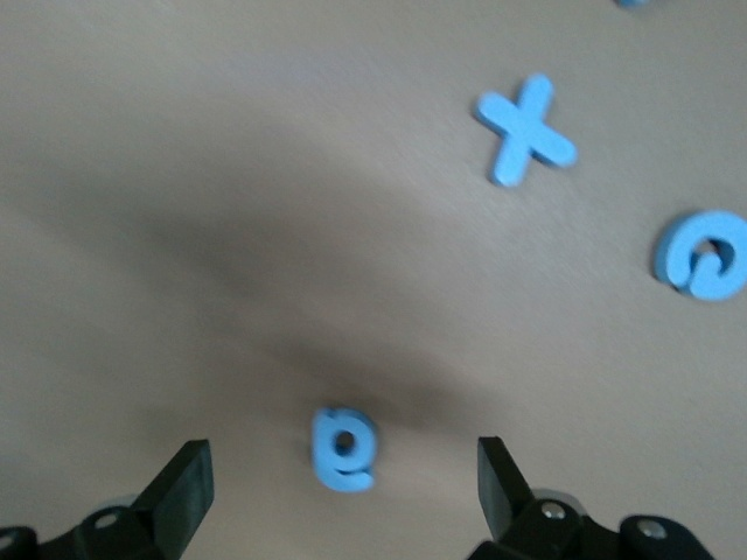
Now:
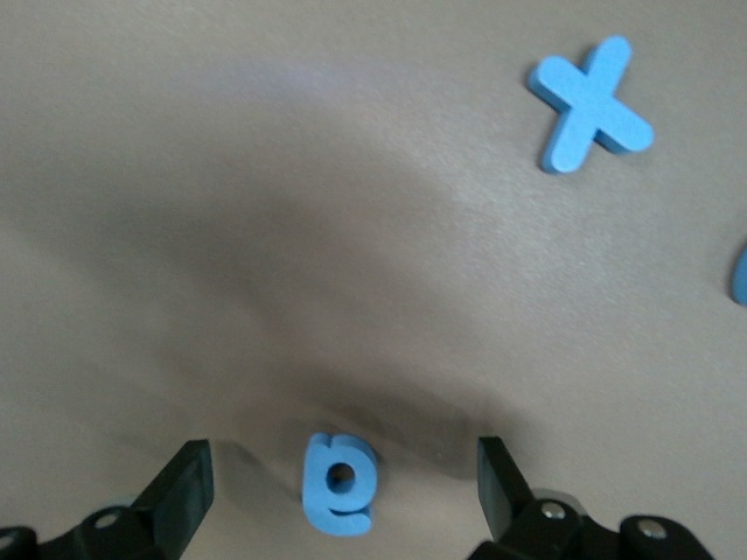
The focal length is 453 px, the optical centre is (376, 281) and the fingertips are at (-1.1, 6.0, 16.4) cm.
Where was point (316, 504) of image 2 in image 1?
[324, 465]
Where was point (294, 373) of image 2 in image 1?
[301, 358]
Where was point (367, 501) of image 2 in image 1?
[368, 462]
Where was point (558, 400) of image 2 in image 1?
[521, 372]
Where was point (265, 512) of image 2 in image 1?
[282, 474]
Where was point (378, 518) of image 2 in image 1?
[378, 476]
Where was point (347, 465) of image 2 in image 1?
[350, 433]
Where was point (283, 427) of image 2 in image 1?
[292, 398]
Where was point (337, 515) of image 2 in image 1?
[343, 474]
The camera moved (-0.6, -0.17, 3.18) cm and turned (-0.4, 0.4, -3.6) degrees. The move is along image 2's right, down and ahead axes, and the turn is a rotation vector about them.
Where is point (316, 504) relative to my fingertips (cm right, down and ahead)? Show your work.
Match in image 1: (324, 465)
Lens distortion: small
Without the rotation = (324, 465) rotated by (0.4, -0.4, 3.6) degrees = (310, 458)
Disparity in y = 458 − 504 = -46 px
Pixels from centre = 458 − 281 = 177 px
Depth = (focal length × move down − pixels from centre × move ahead) ÷ disparity = (453 × (-0.17) − 177 × 3.18) ÷ (-46) = (-77.01 − 562.86) ÷ (-46) = -639.87 ÷ (-46) = 13.9 cm
Right of the camera = (x − centre x) × depth ÷ focal length = (316 − 376) × 13.9 ÷ 453 = -1.8 cm
Down from the camera = (y − centre y) × depth ÷ focal length = (504 − 281) × 13.9 ÷ 453 = 6.8 cm
Offset = (right, down, depth) − fingertips = (-1.8, 6.8, 13.9) − (-1.1, 6.0, 16.4) = (-0.7, 0.8, -2.5) cm
Between the fingers? maybe
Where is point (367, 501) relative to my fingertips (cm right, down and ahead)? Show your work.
Match in image 1: (368, 462)
Lens distortion: small
Without the rotation = (368, 462) rotated by (0.4, -0.4, 3.6) degrees = (354, 457)
Disparity in y = 457 − 501 = -44 px
Pixels from centre = 457 − 281 = 176 px
Depth = (focal length × move down − pixels from centre × move ahead) ÷ disparity = (453 × (-0.17) − 176 × 3.18) ÷ (-44) = (-77.01 − 559.68) ÷ (-44) = -636.69 ÷ (-44) = 14.5 cm
Right of the camera = (x − centre x) × depth ÷ focal length = (367 − 376) × 14.5 ÷ 453 = -0.3 cm
Down from the camera = (y − centre y) × depth ÷ focal length = (501 − 281) × 14.5 ÷ 453 = 7.0 cm
Offset = (right, down, depth) − fingertips = (-0.3, 7.0, 14.5) − (-1.1, 6.0, 16.4) = (0.8, 1.0, -1.9) cm
Between the fingers? yes
